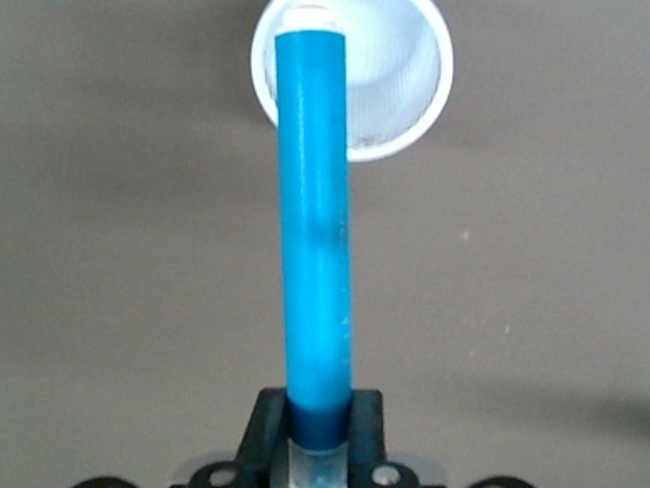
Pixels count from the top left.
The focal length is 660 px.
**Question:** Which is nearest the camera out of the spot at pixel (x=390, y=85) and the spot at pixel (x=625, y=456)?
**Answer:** The spot at pixel (x=390, y=85).

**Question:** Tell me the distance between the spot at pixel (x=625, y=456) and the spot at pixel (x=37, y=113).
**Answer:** 518 millimetres.

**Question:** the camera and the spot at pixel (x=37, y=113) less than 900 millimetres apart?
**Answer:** Yes.

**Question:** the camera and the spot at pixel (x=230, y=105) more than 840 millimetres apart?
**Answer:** No.

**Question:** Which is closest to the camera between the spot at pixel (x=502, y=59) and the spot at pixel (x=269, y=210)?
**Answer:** The spot at pixel (x=502, y=59).

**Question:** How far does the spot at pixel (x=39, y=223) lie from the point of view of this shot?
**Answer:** 462 millimetres.

